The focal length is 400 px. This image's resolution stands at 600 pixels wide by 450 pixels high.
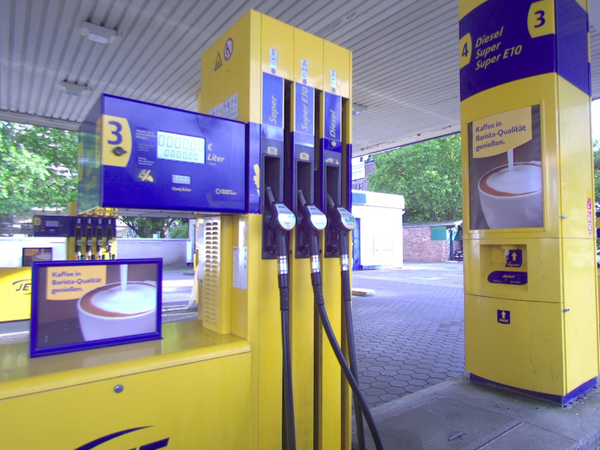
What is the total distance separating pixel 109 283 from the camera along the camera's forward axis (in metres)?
8.05

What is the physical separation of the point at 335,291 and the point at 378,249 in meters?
13.7

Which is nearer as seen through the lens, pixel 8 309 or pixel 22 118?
pixel 8 309

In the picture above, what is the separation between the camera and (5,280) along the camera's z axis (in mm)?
6788

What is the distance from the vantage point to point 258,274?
19967mm

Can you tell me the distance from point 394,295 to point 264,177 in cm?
990

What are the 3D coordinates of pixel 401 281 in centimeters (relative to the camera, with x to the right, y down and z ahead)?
(415, 223, 1624)

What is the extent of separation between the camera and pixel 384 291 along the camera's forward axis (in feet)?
39.8

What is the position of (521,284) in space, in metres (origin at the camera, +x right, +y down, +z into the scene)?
(9.05, 2.32, 15.82)

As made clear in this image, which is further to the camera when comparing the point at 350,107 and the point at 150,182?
the point at 350,107

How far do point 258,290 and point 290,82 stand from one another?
11358mm

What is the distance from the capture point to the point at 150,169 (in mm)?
1242

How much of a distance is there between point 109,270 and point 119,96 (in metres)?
7.48

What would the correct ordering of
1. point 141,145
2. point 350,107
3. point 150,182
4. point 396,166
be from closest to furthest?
point 150,182 < point 141,145 < point 350,107 < point 396,166

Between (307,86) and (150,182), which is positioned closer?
(150,182)

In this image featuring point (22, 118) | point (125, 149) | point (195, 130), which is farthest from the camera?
point (22, 118)

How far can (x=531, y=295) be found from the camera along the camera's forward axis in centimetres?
1169

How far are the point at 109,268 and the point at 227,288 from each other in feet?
7.62

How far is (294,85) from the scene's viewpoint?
4.89ft

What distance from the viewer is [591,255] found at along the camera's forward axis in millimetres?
3454

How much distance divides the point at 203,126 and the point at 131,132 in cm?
35

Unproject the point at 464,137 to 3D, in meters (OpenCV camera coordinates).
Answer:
(1.59, -0.81, 3.80)

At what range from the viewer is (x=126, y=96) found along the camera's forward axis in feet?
4.68
